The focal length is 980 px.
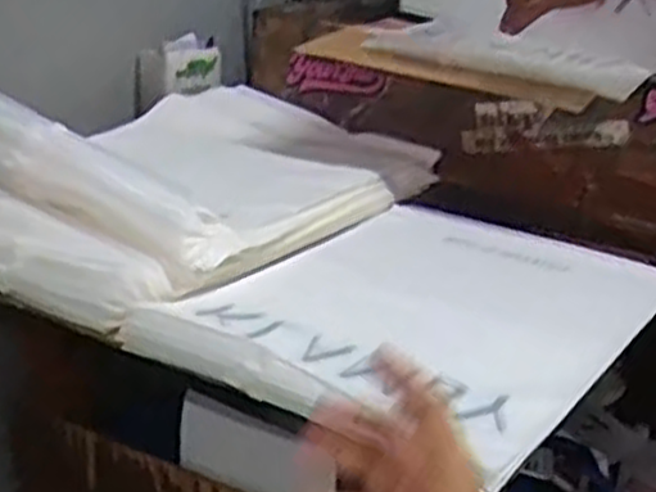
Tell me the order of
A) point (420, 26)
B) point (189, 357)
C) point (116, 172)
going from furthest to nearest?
point (420, 26) → point (116, 172) → point (189, 357)

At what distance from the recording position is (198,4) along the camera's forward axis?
1.67 metres

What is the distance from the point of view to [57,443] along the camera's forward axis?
1119 millimetres

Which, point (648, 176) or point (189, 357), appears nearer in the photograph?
point (189, 357)

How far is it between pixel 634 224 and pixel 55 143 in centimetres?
66.4

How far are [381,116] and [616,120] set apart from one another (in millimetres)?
319

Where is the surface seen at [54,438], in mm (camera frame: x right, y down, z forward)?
(-315, 222, 1119)

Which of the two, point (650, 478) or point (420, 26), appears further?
point (650, 478)

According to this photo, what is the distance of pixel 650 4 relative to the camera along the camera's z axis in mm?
1019

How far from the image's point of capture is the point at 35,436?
3.703 ft

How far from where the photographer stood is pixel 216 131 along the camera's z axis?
3.971ft

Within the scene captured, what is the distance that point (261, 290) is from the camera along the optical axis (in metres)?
0.82

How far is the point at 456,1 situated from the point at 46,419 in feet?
2.17

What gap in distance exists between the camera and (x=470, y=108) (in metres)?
1.14

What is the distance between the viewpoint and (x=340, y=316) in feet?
2.79

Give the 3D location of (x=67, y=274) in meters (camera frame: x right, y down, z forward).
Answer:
(-0.208, 0.023, 0.778)

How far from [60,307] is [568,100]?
0.55 m

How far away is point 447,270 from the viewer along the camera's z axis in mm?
913

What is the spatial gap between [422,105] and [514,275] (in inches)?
12.52

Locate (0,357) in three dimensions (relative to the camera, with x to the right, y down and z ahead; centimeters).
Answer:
(-37.7, 12.9, 111.9)

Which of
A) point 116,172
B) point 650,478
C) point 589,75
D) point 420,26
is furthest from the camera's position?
point 650,478

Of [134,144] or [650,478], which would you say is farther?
[650,478]

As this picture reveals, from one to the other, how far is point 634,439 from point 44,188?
1.39m
